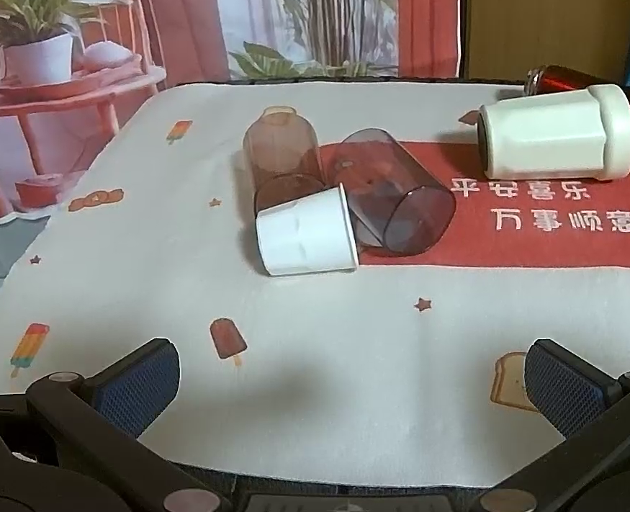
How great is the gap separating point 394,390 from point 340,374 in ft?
0.12

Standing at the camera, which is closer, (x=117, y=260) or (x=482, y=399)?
(x=482, y=399)

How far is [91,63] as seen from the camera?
0.81 m

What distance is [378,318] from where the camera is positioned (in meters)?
0.37

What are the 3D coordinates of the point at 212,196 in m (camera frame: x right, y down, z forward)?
(-0.097, -0.055, 0.498)

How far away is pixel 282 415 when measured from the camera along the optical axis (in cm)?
32.5

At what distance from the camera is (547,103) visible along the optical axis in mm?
426

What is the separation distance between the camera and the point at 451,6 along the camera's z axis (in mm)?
772

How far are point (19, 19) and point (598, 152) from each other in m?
0.88

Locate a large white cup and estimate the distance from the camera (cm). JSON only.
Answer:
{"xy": [556, 132], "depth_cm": 41.9}

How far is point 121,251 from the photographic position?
453mm

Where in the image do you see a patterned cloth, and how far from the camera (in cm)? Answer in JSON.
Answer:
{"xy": [362, 330], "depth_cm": 36.8}

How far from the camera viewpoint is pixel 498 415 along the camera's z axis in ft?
1.00

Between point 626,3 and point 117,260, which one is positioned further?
point 626,3

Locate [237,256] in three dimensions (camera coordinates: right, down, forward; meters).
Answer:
(-0.063, 0.000, 0.435)

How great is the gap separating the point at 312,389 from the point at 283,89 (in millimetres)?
437

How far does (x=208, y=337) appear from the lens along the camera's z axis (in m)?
0.38

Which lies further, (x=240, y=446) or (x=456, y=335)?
(x=456, y=335)

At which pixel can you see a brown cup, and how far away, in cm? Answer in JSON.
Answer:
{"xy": [283, 153], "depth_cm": 43.0}

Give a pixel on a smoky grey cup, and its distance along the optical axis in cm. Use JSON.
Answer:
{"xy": [398, 200], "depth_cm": 37.9}

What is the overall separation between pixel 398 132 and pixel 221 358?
12.56 inches

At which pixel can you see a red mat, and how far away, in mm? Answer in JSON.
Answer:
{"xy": [564, 222], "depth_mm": 426}

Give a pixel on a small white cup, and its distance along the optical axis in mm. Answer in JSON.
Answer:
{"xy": [304, 230], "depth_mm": 376}
